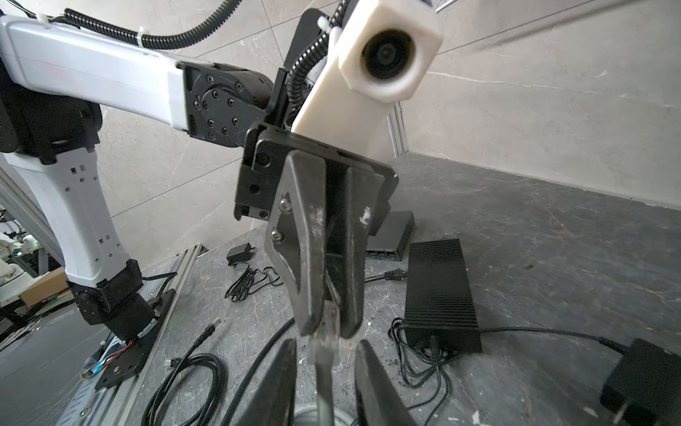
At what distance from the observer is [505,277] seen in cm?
28.5

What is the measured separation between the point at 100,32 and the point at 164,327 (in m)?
0.445

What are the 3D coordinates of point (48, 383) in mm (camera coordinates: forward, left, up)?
(433, 506, -291)

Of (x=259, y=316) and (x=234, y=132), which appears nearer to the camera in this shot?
(x=234, y=132)

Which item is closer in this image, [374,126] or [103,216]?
[374,126]

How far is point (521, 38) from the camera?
0.390 meters

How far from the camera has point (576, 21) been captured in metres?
0.325

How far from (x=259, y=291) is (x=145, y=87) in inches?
13.12

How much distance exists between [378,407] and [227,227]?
79.4 cm

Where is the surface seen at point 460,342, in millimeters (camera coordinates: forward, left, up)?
(226, -128, -115)

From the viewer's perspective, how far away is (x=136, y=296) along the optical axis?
1.452 ft

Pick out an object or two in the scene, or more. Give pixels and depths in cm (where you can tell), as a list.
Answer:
- black ribbed metal box [438, 290]: 26.7 cm
- flat black switch box [393, 235]: 39.2 cm
- clear plastic network plug [326, 337]

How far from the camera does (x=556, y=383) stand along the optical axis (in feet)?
0.633

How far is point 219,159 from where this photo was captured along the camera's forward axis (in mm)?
713

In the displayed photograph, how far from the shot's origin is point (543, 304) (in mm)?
245

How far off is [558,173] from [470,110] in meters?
0.206

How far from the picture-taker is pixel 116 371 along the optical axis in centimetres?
37.7
